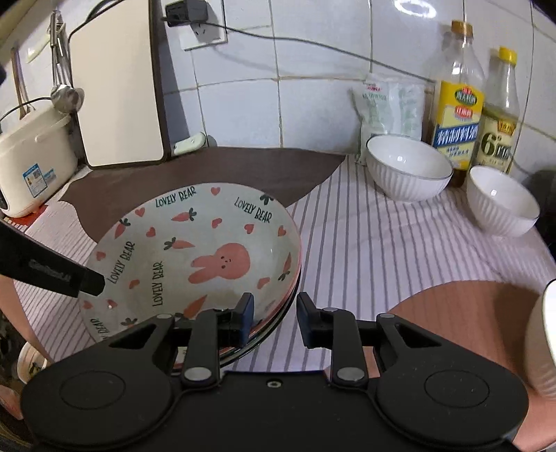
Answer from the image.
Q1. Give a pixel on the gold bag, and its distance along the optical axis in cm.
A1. This image doesn't seem to have a gold bag in it.

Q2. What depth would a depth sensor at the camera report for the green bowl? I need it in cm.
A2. No green bowl in view, so I can't say.

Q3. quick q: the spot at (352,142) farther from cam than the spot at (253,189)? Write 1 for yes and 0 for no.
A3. 1

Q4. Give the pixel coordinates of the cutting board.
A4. (118,90)

